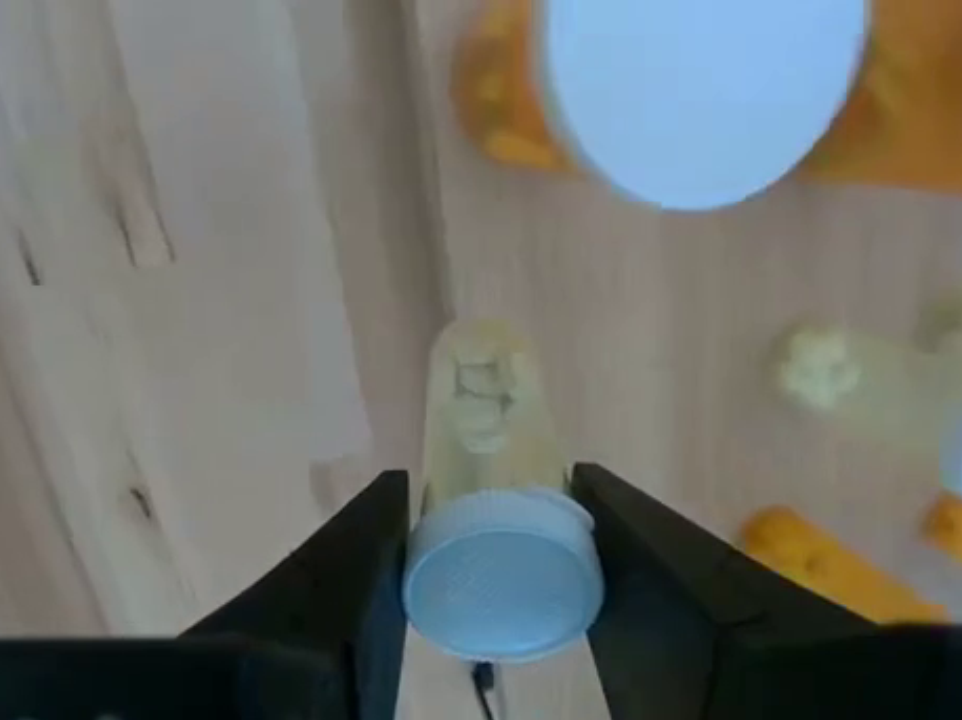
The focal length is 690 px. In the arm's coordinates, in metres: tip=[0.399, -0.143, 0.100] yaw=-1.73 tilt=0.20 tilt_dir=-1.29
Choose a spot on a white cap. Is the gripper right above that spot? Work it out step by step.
White cap: pixel (503, 578)
Where the gripper would land: (485, 497)
Gap right in the image ≈ -0.004 m
Gap up in the image ≈ 0.001 m
Image right, in the arm's axes = (cos(yaw), sin(yaw)) = (cos(-1.73), sin(-1.73)) = (-0.159, -0.987)
Image up, in the arm's axes = (-sin(yaw), cos(yaw)) = (0.987, -0.159)
Move = gap right * image right + gap up * image up = -0.004 * (-0.159, -0.987) + 0.001 * (0.987, -0.159) = (0.002, 0.004) m
New position = tip + move = (0.399, -0.143) + (0.002, 0.004) = (0.401, -0.139) m
Length of the move = sqrt(0.002^2 + 0.004^2) = 0.004 m
Lined up (within 0.02 m)? 0.004 < 0.02, so yes
